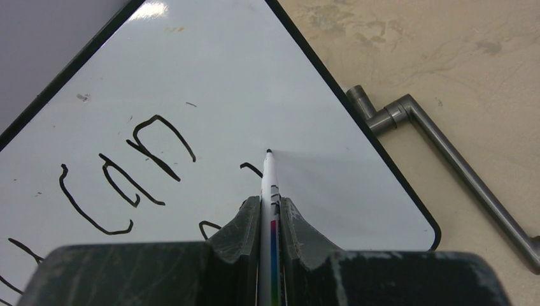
From where this photo was taken, how far away is the point at [494, 79]? Give it in meters. Answer: 0.29 m
Give the pixel coordinates of the white marker pen. Answer: [268, 185]
Which has the larger depth value, the point at [292, 233] or the point at [505, 259]? Answer: the point at [505, 259]
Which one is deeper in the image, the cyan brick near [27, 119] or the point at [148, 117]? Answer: This photo doesn't show any cyan brick.
What's nearer the camera in this picture, the point at [381, 105] or the grey metal bar near [455, 158]? Answer: the grey metal bar near [455, 158]
